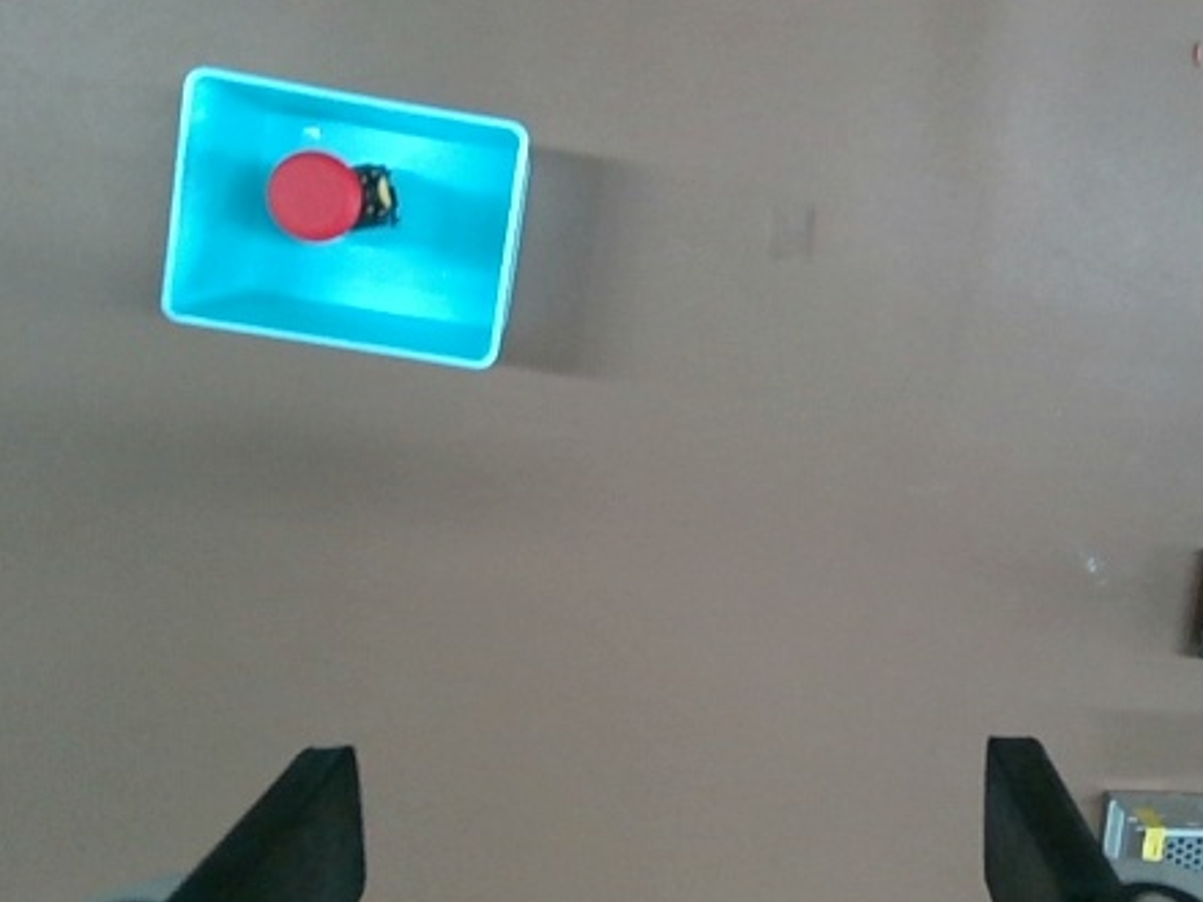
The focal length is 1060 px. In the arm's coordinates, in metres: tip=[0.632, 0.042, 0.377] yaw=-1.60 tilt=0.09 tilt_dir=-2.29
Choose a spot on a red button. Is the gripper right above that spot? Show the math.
Red button: at (313, 198)
Going straight down, the gripper lands at: (675, 379)
Gap right in the image: about -0.152 m
Gap up in the image: about 0.096 m
Image right, in the arm's axes = (cos(yaw), sin(yaw)) = (cos(-1.60), sin(-1.60)) = (-0.029, -1.000)
Image up, in the arm's axes = (-sin(yaw), cos(yaw)) = (1.000, -0.029)
Move = gap right * image right + gap up * image up = -0.152 * (-0.029, -1.000) + 0.096 * (1.000, -0.029) = (0.100, 0.149) m
Target = tip + move = (0.632, 0.042) + (0.100, 0.149) = (0.732, 0.191) m
Length of the move = sqrt(0.100^2 + 0.149^2) = 0.179 m
Lined up (within 0.02 m)? 0.179 >= 0.02, so no
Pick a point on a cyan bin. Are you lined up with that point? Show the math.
Cyan bin: at (460, 225)
Going straight down, the gripper lands at: (675, 379)
Gap right in the image: about -0.104 m
Gap up in the image: about 0.082 m
Image right, in the arm's axes = (cos(yaw), sin(yaw)) = (cos(-1.60), sin(-1.60)) = (-0.029, -1.000)
Image up, in the arm's axes = (-sin(yaw), cos(yaw)) = (1.000, -0.029)
Move = gap right * image right + gap up * image up = -0.104 * (-0.029, -1.000) + 0.082 * (1.000, -0.029) = (0.085, 0.102) m
Target = tip + move = (0.632, 0.042) + (0.085, 0.102) = (0.717, 0.144) m
Length of the move = sqrt(0.085^2 + 0.102^2) = 0.133 m
Lined up (within 0.02 m)? 0.133 >= 0.02, so no
